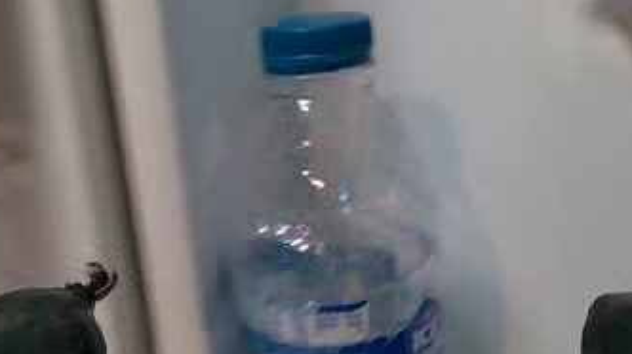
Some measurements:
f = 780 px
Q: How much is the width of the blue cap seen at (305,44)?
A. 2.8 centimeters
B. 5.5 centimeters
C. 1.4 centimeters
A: C
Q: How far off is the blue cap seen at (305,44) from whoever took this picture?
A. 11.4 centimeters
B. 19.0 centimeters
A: B
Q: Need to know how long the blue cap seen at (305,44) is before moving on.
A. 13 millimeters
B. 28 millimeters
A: B
